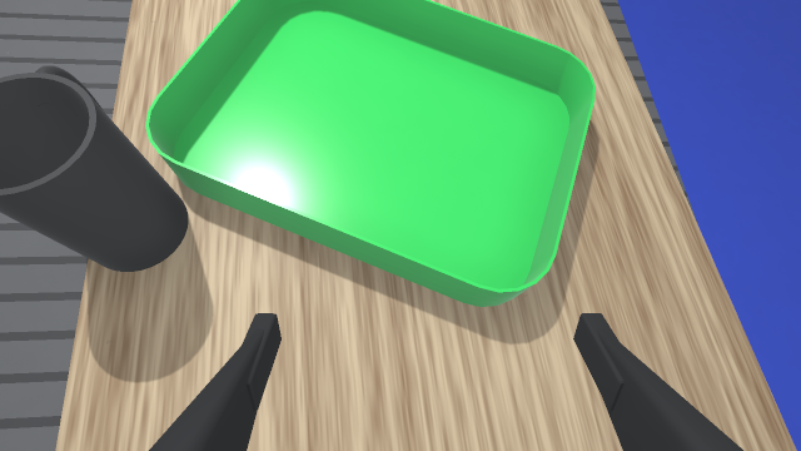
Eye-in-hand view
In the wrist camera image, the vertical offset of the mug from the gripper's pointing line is 0.017 meters up.
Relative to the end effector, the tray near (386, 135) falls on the left.
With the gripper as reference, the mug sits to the left.
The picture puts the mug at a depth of 0.195 meters.
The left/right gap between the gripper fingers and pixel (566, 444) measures 0.094 meters right.
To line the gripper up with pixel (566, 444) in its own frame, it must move 0.147 meters down.
